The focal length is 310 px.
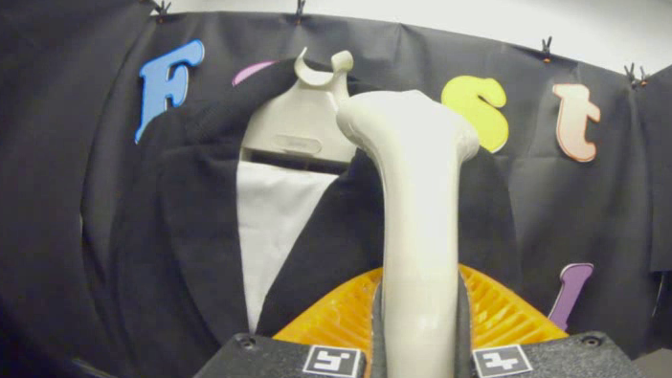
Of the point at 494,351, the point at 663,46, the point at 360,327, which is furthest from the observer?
the point at 663,46

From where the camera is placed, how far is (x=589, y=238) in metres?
0.680

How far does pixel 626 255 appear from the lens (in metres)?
0.644

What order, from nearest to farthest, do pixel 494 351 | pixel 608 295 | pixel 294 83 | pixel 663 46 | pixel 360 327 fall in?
pixel 494 351
pixel 360 327
pixel 294 83
pixel 608 295
pixel 663 46

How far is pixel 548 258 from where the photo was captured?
2.266 feet

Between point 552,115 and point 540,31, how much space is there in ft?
1.961

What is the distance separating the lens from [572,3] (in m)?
0.941

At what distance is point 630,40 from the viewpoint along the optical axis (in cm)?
83.1

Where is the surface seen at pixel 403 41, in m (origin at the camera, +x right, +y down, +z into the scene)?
(0.191, -0.533, 0.874)

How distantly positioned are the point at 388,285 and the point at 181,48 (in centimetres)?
120.7

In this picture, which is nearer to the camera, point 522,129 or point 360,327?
point 360,327

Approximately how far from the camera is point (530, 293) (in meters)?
0.686

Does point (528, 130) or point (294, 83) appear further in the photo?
point (528, 130)

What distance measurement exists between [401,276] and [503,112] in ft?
2.743

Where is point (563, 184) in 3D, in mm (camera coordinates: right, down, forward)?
(615, 2, 700)

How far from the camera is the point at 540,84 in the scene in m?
0.762

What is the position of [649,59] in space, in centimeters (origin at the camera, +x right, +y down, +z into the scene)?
(143.8, -67.6, 79.0)

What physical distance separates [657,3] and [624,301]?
199.9 centimetres

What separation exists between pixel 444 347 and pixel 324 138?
0.913ft

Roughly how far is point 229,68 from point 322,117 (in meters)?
0.755

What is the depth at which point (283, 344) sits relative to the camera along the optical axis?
0.077 meters

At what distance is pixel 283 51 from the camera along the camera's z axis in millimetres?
910

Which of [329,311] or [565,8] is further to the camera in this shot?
[565,8]
